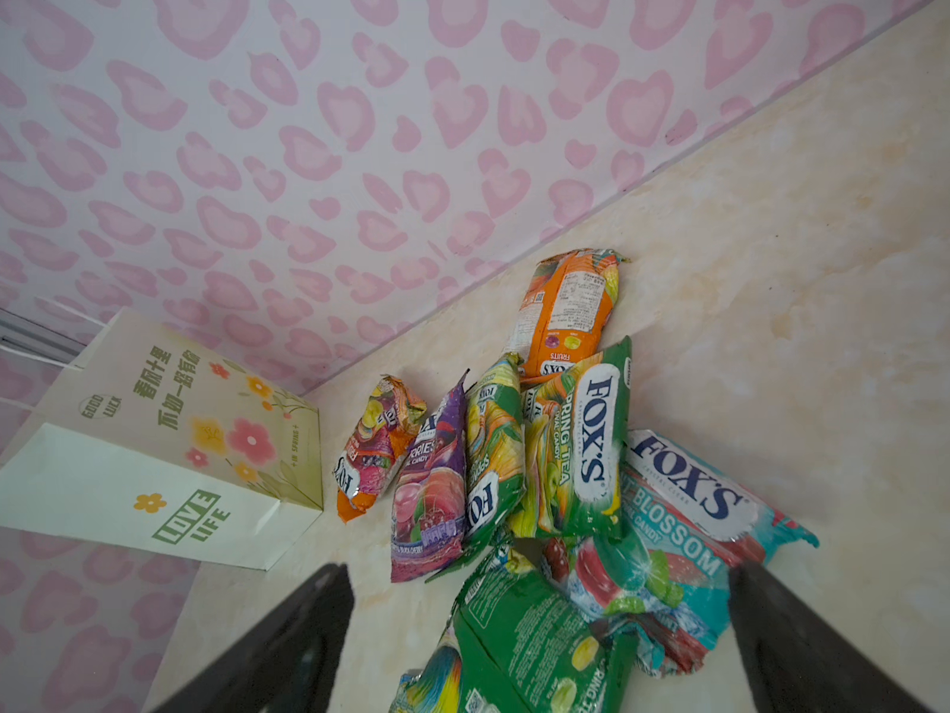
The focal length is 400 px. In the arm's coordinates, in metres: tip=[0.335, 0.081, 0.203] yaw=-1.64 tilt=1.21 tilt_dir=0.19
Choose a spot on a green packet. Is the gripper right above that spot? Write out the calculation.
Green packet: at (577, 407)
Spot straight below the gripper: (737, 649)
Offset right in the image: about -0.061 m
Offset up in the image: about 0.140 m
Image right, in the arm's axes = (cos(yaw), sin(yaw)) = (cos(-1.64), sin(-1.64)) = (-0.069, -0.998)
Image up, in the arm's axes = (-sin(yaw), cos(yaw)) = (0.998, -0.069)
Move = offset right * image right + offset up * image up = -0.061 * (-0.069, -0.998) + 0.140 * (0.998, -0.069) = (0.144, 0.051) m
New position = tip + move = (0.335, 0.081) + (0.144, 0.051) = (0.479, 0.132) m
Distance to move = sqrt(0.144^2 + 0.051^2) = 0.153 m
Lined up (within 0.02 m)? 0.153 >= 0.02, so no
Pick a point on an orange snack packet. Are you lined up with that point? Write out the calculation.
Orange snack packet: at (573, 290)
Spot straight below the gripper: (737, 649)
Offset right in the image: about -0.063 m
Offset up in the image: about 0.268 m
Image right, in the arm's axes = (cos(yaw), sin(yaw)) = (cos(-1.64), sin(-1.64)) = (-0.069, -0.998)
Image up, in the arm's axes = (-sin(yaw), cos(yaw)) = (0.998, -0.069)
Move = offset right * image right + offset up * image up = -0.063 * (-0.069, -0.998) + 0.268 * (0.998, -0.069) = (0.272, 0.044) m
New position = tip + move = (0.335, 0.081) + (0.272, 0.044) = (0.607, 0.125) m
Distance to move = sqrt(0.272^2 + 0.044^2) = 0.276 m
Lined up (within 0.02 m)? 0.276 >= 0.02, so no
